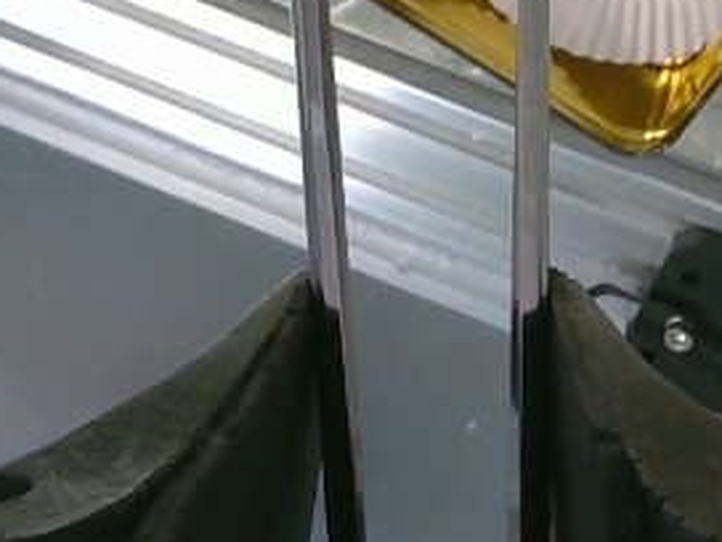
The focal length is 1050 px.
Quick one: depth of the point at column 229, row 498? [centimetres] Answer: 9.4 cm
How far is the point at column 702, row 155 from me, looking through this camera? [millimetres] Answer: 324 mm
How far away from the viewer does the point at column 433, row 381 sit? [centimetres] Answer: 43.2 cm
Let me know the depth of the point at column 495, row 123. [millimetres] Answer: 346 mm
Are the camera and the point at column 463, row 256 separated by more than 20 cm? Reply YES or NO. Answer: YES
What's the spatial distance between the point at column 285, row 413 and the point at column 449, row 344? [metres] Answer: 0.302 m
